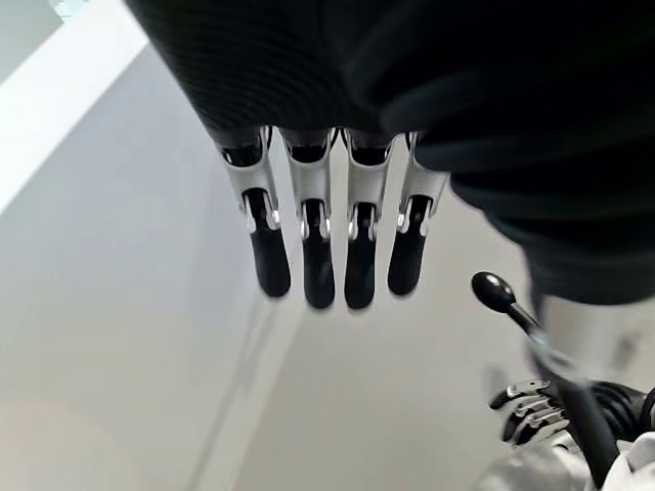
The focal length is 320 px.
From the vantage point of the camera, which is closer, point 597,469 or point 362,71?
point 362,71

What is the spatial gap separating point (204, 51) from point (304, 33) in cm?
2.1

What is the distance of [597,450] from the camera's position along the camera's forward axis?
20.0cm

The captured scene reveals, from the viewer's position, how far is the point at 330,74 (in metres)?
0.061

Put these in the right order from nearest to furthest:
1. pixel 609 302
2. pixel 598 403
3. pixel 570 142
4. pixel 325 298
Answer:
pixel 570 142
pixel 609 302
pixel 325 298
pixel 598 403

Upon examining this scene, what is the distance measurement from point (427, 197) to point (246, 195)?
7.0 cm

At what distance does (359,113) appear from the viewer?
0.229 feet

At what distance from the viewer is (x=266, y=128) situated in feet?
0.320

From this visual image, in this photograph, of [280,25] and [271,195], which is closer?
[280,25]

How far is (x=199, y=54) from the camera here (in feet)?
0.203

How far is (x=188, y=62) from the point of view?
0.064 m

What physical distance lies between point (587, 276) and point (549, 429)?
25.5 centimetres

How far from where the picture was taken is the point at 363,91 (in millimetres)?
61

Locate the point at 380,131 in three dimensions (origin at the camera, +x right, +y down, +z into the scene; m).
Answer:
(0.011, -0.031, 0.076)

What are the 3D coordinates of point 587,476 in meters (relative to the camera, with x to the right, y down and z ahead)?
(0.170, 0.142, 0.213)

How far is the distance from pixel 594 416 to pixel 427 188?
0.628 ft

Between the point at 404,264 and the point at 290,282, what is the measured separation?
53 mm

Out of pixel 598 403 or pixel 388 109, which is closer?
pixel 388 109

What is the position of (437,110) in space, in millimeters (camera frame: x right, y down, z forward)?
(18, -28, 58)

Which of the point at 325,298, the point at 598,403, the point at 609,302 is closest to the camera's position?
the point at 609,302

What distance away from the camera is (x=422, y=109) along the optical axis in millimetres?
59

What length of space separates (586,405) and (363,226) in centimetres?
18.4

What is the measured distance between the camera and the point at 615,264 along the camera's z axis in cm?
7.6
